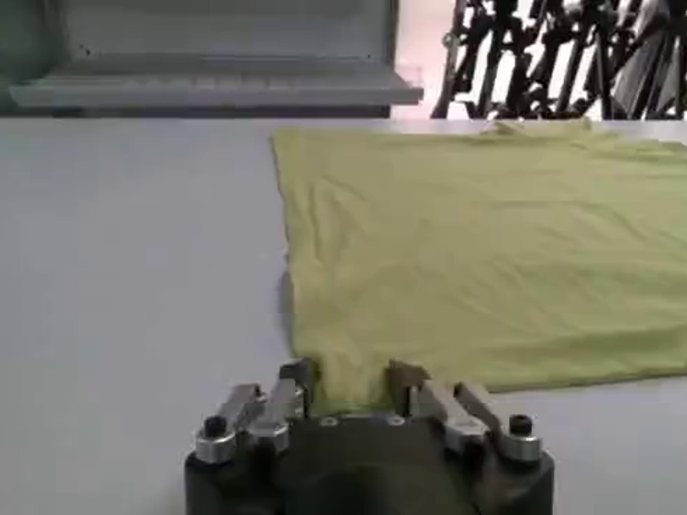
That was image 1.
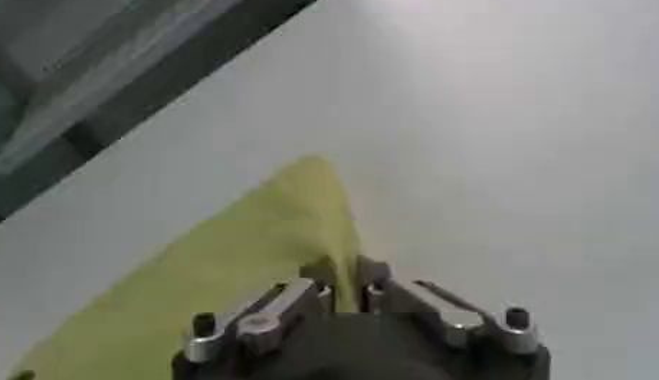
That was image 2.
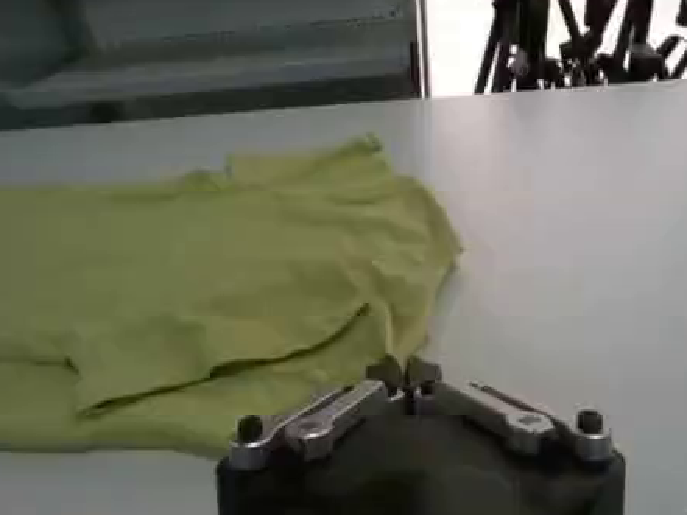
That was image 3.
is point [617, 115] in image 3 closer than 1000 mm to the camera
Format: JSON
{"answer": true}
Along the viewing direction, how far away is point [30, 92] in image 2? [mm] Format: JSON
{"answer_mm": 1318}
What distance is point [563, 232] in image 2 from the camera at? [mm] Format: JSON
{"answer_mm": 204}
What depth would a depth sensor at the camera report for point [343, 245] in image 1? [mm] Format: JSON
{"answer_mm": 336}
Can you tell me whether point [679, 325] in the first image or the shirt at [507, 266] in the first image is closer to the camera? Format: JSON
{"answer": "point [679, 325] in the first image"}
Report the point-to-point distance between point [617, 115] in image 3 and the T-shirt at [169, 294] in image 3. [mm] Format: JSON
{"answer_mm": 448}
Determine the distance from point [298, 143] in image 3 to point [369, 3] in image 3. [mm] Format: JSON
{"answer_mm": 961}
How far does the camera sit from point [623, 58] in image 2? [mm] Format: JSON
{"answer_mm": 240}
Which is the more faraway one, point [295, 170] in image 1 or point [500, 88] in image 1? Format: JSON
{"answer": "point [500, 88] in image 1"}
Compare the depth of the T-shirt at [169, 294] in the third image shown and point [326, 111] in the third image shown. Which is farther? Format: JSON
{"answer": "point [326, 111] in the third image shown"}
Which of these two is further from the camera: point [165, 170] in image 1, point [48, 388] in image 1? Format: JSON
{"answer": "point [165, 170] in image 1"}
